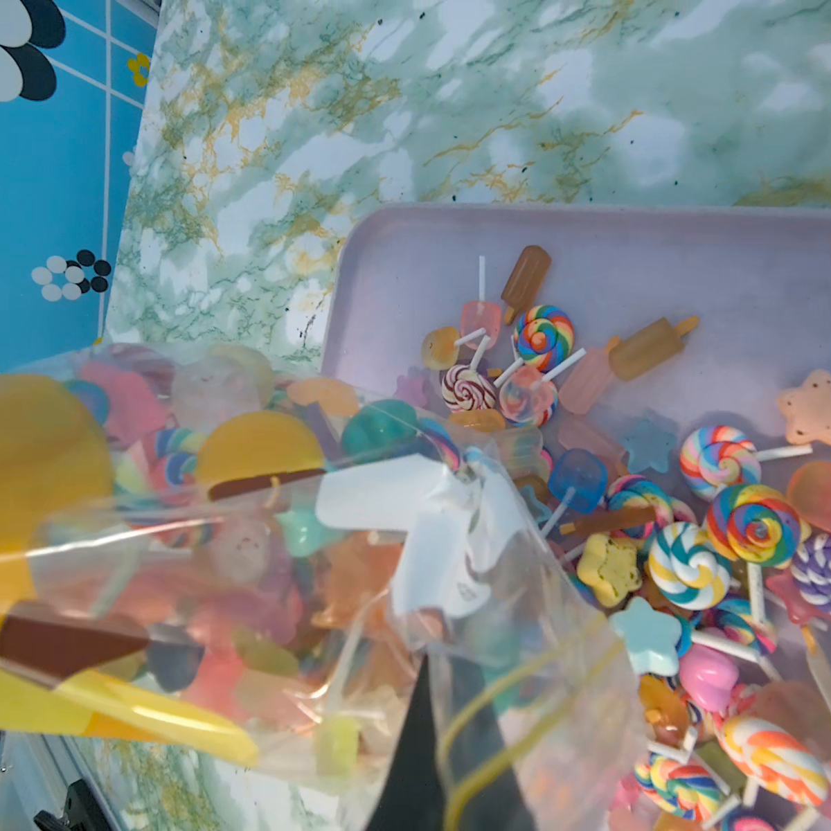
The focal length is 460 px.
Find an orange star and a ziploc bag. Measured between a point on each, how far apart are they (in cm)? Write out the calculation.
Orange star: pixel (821, 408), depth ≈ 15.2 cm
Ziploc bag: pixel (111, 590), depth ≈ 8.7 cm
Gap across the image ≈ 19.0 cm
Depth gap = 15.2 - 8.7 = 6.5 cm
Distance = √(gap across the image² + depth gap²) = √(19.0² + 6.5²) = 20.1 cm
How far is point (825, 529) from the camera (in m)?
0.157
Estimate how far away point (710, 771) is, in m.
0.161
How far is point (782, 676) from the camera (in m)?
0.153
